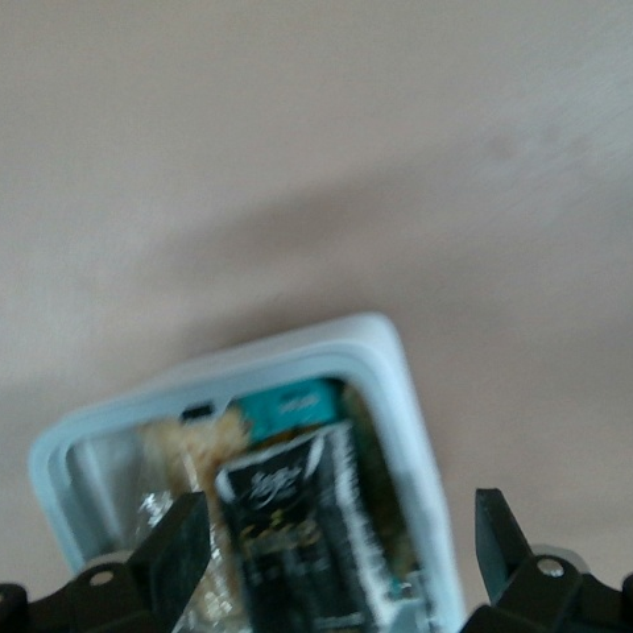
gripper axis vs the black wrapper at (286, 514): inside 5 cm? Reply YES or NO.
YES
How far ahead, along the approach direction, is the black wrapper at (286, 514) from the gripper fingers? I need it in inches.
0.9
